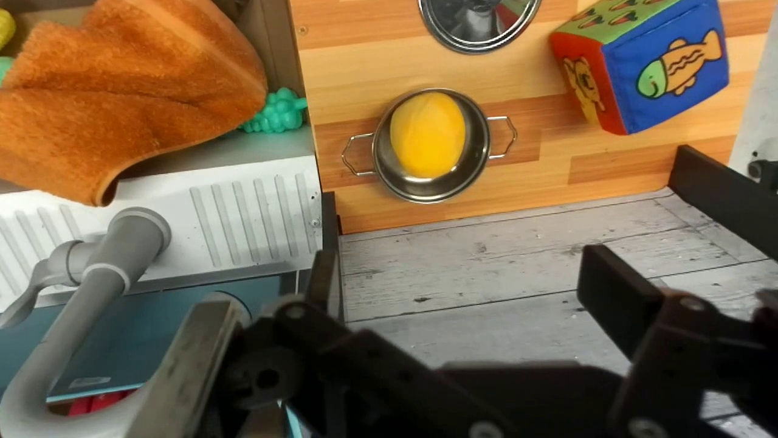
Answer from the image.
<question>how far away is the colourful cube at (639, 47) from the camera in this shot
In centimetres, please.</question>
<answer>Its depth is about 28.9 cm.</answer>
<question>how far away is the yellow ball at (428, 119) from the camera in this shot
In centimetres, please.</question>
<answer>Its depth is about 34.0 cm.</answer>
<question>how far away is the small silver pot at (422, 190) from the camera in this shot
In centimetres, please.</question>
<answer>Its depth is about 38.4 cm.</answer>
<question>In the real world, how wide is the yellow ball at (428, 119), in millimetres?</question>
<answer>59 mm wide.</answer>
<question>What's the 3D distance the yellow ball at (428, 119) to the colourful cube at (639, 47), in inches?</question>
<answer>Roughly 5.7 in in a straight line.</answer>
